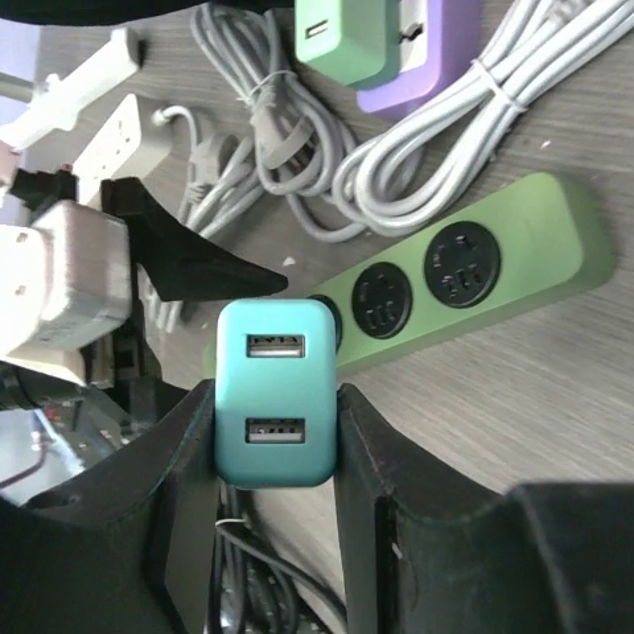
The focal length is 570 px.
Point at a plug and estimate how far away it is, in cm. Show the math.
Location: (276, 333)
Opposite edges: (276, 300), (276, 486)
Size in pixels = 486 - 300 = 186 px
True size ~ 3.8 cm
Depth = focal length * true size / size in pixels = 570 * 3.8 / 186 = 11.6 cm
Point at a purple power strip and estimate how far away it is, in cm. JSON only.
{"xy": [436, 62], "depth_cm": 24.8}
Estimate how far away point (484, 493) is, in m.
0.076
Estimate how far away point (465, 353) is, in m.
0.272
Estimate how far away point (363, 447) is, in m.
0.097
